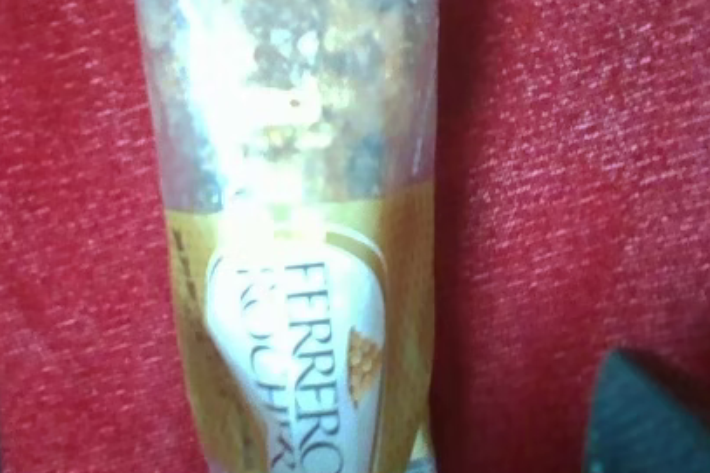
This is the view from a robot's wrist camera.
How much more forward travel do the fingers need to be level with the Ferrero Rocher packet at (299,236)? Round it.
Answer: 0.02 metres
